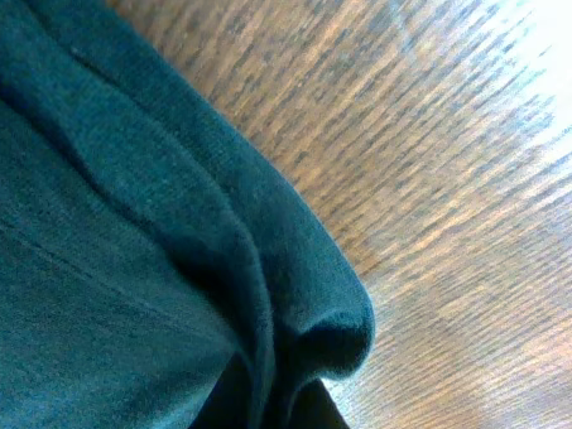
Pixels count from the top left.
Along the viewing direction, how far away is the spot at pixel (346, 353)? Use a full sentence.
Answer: From where the picture was taken, the spot at pixel (346, 353) is about 10 cm away.
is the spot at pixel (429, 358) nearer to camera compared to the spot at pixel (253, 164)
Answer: no
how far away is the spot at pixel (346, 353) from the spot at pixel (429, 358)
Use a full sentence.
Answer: The spot at pixel (429, 358) and the spot at pixel (346, 353) are 2 cm apart.
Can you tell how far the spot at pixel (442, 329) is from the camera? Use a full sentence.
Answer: By my estimate, the spot at pixel (442, 329) is 9 cm from the camera.
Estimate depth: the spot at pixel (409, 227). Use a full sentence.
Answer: The camera sees the spot at pixel (409, 227) at a depth of 7 cm.
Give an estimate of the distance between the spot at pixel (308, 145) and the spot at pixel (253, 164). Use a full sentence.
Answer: A string stretched from the spot at pixel (308, 145) to the spot at pixel (253, 164) would measure 1 cm.
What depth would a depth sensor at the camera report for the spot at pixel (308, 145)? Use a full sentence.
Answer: The distance between the lens and the spot at pixel (308, 145) is 6 cm.
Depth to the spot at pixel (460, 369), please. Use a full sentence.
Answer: By my estimate, the spot at pixel (460, 369) is 10 cm from the camera.
